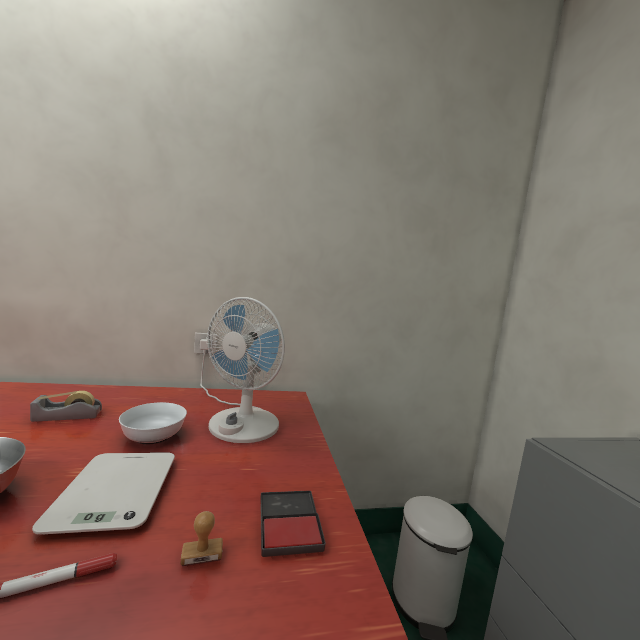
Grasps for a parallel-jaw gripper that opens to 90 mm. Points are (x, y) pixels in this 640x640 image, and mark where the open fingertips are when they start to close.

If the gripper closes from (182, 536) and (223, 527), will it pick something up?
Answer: Yes

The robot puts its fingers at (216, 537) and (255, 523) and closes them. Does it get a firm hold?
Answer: No

